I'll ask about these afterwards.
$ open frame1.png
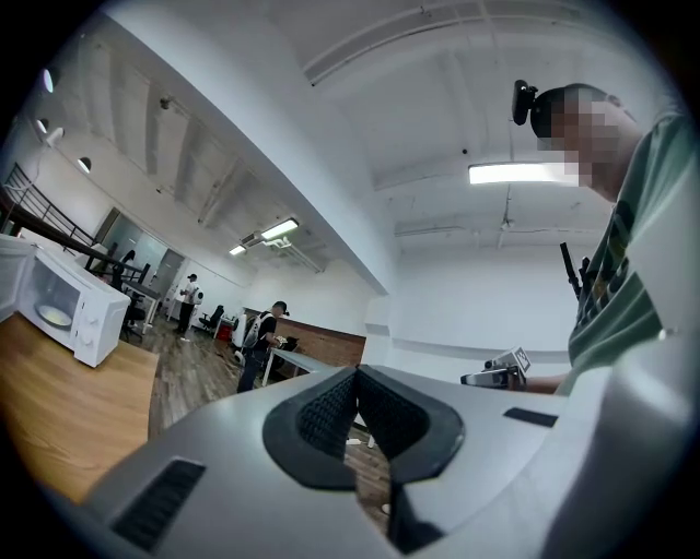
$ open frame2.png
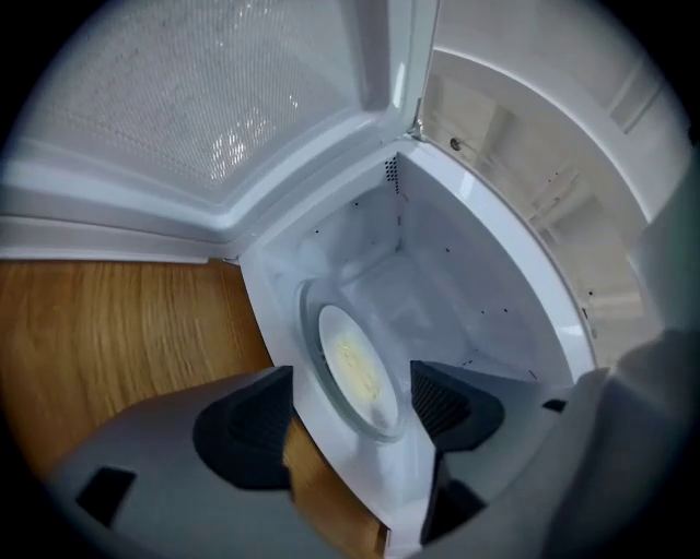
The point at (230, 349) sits 12 cm from the camera.
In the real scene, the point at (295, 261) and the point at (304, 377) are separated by 14 cm, point to point.
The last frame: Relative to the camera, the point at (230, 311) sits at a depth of 14 cm.
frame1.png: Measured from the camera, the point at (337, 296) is 358 cm away.
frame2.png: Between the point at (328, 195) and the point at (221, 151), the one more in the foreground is the point at (221, 151).
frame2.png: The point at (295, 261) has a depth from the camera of 20 cm.
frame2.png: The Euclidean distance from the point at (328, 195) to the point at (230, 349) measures 17 cm.
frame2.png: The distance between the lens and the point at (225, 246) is 13 cm.
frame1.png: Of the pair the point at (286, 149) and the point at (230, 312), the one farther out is the point at (230, 312).
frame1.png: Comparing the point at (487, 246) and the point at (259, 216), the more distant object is the point at (259, 216).
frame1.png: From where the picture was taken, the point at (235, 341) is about 176 cm away.
